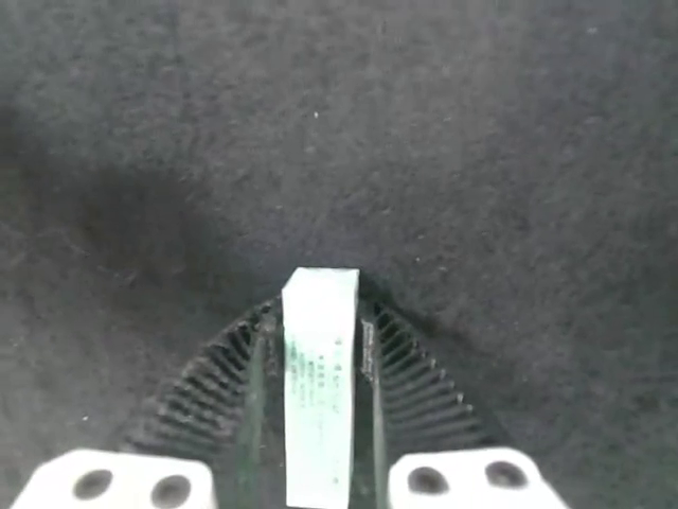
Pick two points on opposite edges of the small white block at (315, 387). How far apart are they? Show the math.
Actual span ≈ 1.8 cm
Edges: (284, 387), (354, 389)
Apparent span = √((354 − 284)² + (389 − 387)²) = 70 px
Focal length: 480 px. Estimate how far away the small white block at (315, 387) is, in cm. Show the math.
Depth = focal length × actual span / apparent span = 480 × 1.8 / 70 = 12.3 cm
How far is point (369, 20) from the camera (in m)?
0.104
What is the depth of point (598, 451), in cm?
12.9
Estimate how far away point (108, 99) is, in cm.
11.5
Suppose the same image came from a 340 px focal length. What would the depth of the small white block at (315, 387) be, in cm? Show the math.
Depth = focal length × actual span / apparent span = 340 × 1.8 / 70 = 8.7 cm
